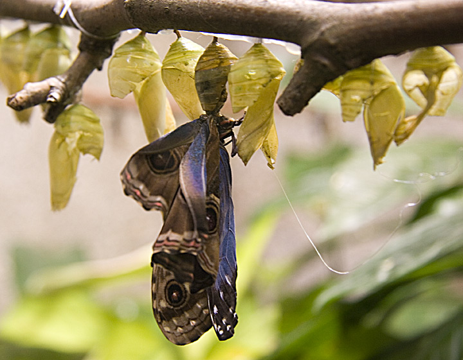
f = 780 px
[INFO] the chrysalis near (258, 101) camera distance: 21.7 cm
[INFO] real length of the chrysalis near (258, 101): 3.4 cm
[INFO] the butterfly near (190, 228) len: 5.9 cm
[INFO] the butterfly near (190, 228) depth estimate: 20.1 cm
